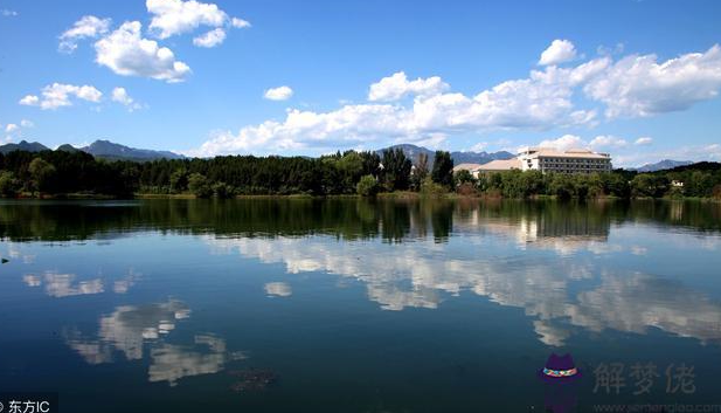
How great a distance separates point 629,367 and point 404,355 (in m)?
5.77

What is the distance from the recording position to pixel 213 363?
1309 cm

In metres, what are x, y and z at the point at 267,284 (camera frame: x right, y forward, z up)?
(-4.26, 23.11, -3.58)

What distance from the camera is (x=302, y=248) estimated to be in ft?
116

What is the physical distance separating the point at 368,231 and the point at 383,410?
38.6m

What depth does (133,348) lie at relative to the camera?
47.0ft

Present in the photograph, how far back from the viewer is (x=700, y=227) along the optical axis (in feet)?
188

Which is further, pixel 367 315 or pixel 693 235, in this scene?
pixel 693 235

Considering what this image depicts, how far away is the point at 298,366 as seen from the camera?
507 inches

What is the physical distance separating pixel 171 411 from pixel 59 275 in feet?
60.2

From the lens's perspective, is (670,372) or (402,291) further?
(402,291)

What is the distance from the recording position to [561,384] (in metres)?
12.0

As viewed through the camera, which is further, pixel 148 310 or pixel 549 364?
pixel 148 310

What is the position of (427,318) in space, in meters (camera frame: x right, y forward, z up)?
(2.30, 17.51, -3.87)

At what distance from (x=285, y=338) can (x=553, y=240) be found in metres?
32.9

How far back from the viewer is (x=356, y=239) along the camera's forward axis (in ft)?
137

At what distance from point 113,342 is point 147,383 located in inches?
149

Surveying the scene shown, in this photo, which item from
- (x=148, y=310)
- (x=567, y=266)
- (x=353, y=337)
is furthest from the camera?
(x=567, y=266)

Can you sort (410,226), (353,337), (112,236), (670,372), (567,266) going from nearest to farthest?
(670,372) → (353,337) → (567,266) → (112,236) → (410,226)

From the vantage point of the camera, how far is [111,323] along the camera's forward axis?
1678cm

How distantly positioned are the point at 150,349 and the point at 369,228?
38258 mm

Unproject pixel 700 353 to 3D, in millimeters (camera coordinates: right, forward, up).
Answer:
(9615, 14409, -4168)

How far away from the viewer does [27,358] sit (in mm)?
13552
